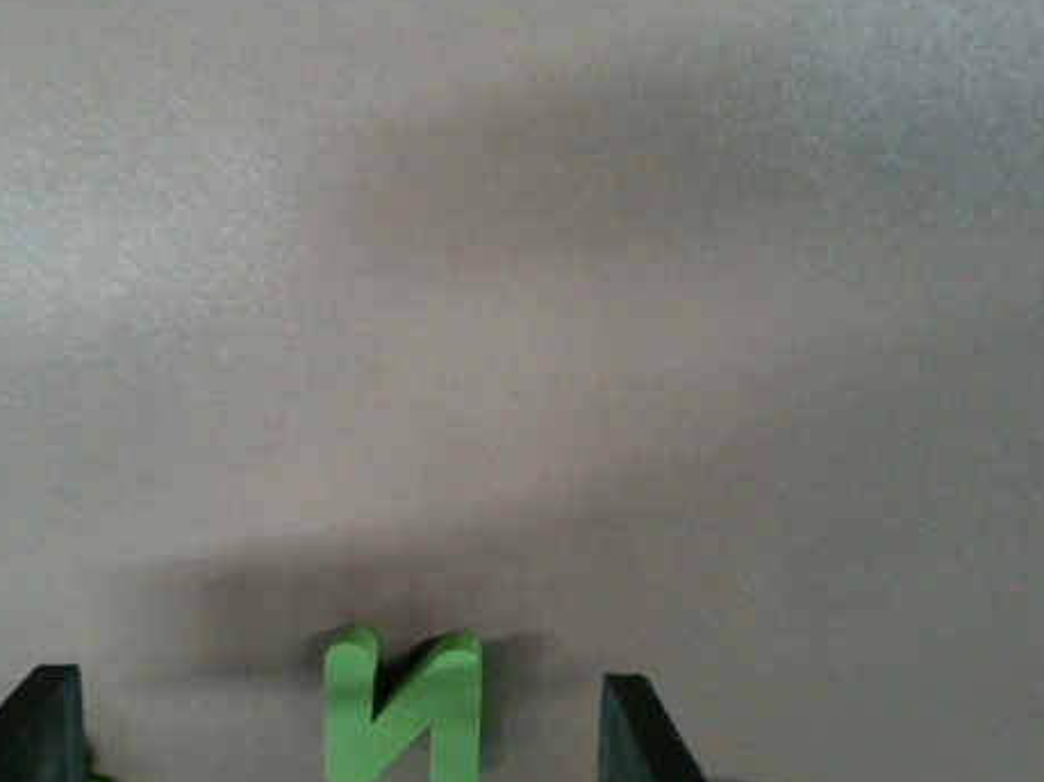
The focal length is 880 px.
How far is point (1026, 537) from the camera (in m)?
0.162
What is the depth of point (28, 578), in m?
0.179
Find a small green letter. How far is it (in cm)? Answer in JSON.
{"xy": [369, 730], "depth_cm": 17.2}
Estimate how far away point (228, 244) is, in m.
0.162
